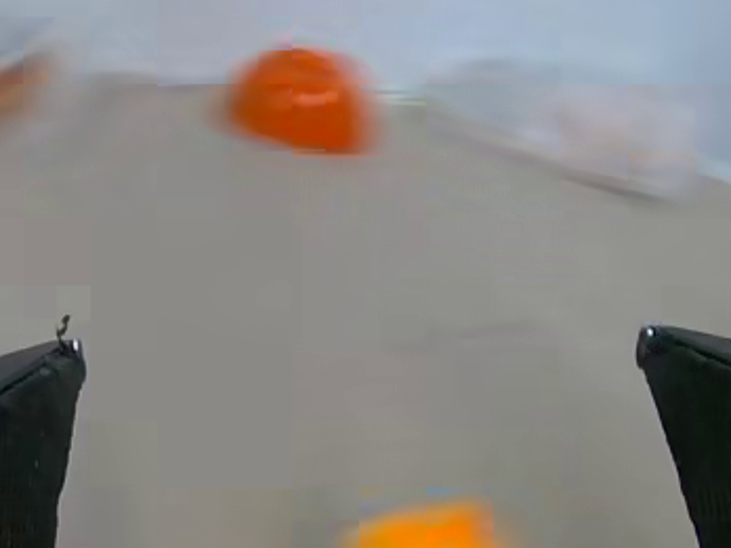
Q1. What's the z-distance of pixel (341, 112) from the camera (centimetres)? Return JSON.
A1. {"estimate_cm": 58.7}

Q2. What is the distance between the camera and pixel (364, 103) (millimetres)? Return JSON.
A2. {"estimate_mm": 622}

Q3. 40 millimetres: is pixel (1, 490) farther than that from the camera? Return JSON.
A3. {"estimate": true}

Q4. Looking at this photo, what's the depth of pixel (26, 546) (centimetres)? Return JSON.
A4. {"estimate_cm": 7.7}

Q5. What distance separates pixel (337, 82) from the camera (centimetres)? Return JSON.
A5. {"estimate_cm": 58.1}

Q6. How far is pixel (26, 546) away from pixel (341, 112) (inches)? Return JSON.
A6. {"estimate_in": 20.8}

